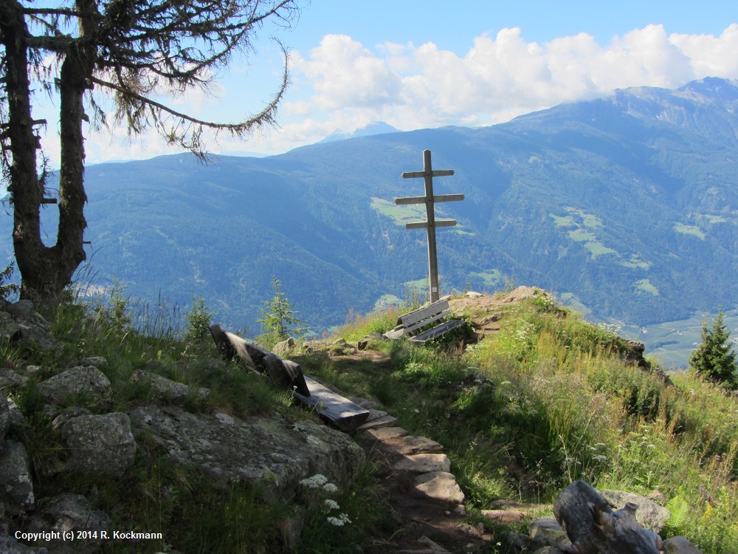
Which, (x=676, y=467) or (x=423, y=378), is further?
(x=423, y=378)

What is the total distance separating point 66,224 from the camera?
773 centimetres

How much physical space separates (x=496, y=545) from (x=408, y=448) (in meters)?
1.72

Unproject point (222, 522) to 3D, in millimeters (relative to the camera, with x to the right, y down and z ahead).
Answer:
(-860, 1441, 3303)

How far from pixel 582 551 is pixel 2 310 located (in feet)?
15.8

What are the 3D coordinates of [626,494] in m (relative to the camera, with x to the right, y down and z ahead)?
(2.23, 1.88, 4.87)

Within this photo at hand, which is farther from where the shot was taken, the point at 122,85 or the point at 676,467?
the point at 122,85

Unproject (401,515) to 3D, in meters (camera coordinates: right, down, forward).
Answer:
(0.26, 1.91, 4.49)

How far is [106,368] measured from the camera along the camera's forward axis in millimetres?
4082

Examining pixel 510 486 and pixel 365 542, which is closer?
pixel 365 542

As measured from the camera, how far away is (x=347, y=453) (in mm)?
4676

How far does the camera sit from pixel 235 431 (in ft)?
13.8

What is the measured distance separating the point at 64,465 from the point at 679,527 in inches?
179

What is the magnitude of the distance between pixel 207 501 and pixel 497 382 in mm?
5552

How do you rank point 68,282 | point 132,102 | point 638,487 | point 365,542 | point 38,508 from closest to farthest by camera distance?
point 38,508, point 365,542, point 638,487, point 68,282, point 132,102

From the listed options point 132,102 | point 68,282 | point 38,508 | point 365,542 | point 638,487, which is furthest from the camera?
point 132,102

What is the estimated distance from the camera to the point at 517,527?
4547 mm

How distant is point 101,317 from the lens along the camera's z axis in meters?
5.58

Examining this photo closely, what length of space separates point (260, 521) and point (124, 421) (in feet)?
3.37

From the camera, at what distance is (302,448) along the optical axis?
14.3 ft

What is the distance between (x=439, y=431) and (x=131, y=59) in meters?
6.56

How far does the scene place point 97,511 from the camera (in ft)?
9.84

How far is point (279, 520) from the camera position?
351 cm
